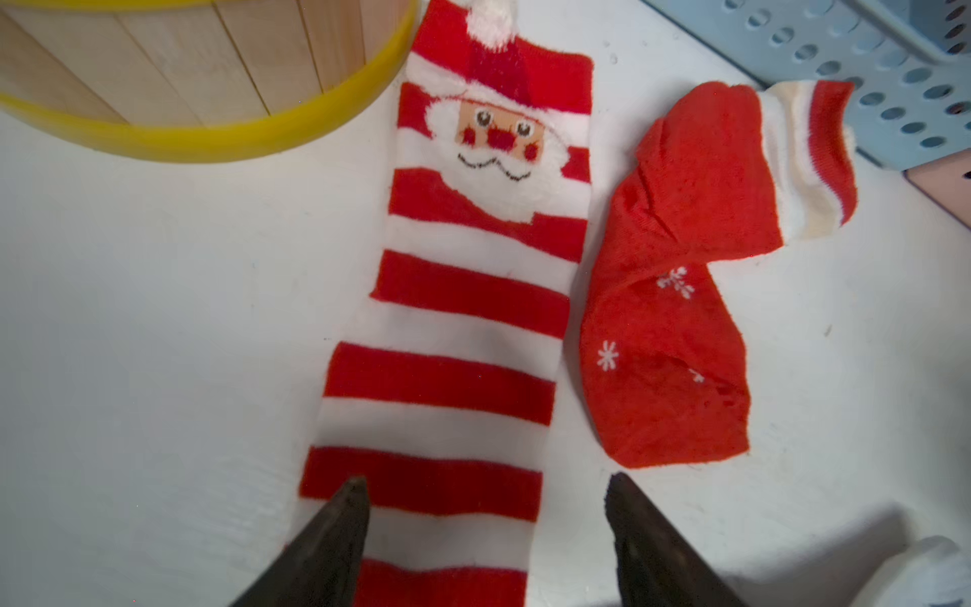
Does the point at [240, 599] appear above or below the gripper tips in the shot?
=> below
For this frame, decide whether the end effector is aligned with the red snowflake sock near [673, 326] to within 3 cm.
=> no
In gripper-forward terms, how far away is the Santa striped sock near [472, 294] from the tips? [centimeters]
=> about 4.6 cm
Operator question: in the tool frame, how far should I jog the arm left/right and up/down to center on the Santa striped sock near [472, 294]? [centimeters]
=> 0.4 cm left and 3.4 cm up
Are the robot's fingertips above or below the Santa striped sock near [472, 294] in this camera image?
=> below
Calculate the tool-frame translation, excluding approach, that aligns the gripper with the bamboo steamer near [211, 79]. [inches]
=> 2.7 in left and 3.7 in up
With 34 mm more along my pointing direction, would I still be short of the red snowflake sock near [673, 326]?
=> yes
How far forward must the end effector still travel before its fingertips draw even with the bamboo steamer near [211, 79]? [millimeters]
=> about 39 mm
